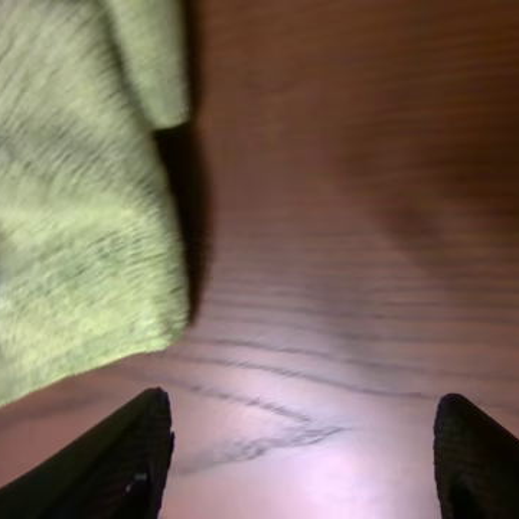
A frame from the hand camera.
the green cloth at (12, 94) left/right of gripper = left
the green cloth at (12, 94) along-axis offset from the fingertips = 10cm
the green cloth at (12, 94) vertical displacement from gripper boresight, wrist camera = 6cm up
